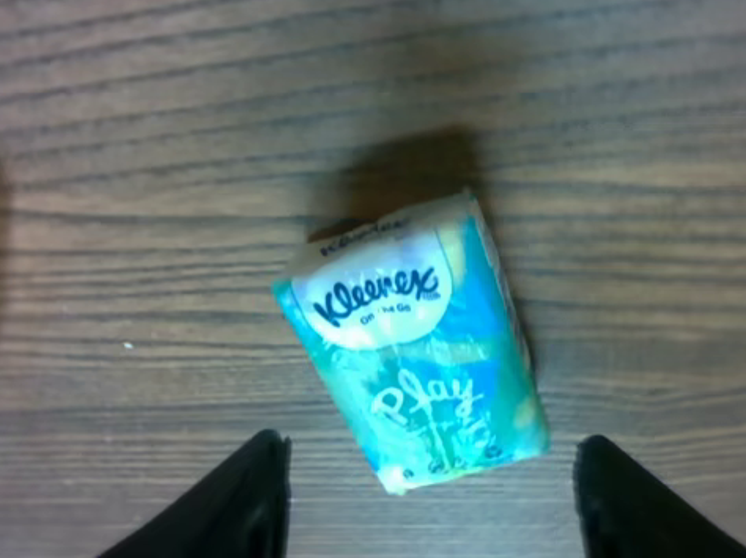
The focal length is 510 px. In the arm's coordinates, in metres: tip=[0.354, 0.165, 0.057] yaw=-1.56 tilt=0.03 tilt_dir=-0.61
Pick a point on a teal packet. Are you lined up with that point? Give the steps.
Teal packet: pixel (392, 296)
Going straight down, the gripper lands at: (446, 362)
Offset right in the picture ~ -0.013 m
Offset up in the picture ~ 0.017 m
Picture right, in the arm's axes = (cos(yaw), sin(yaw)) = (cos(-1.56), sin(-1.56)) = (0.011, -1.000)
Picture up, in the arm's axes = (-sin(yaw), cos(yaw)) = (1.000, 0.011)
Move = offset right * picture right + offset up * picture up = -0.013 * (0.011, -1.000) + 0.017 * (1.000, 0.011) = (0.017, 0.013) m
New position = tip + move = (0.354, 0.165) + (0.017, 0.013) = (0.371, 0.178) m
Distance to move = sqrt(0.017**2 + 0.013**2) = 0.021 m
Lined up (within 0.02 m)? 0.021 >= 0.02, so no
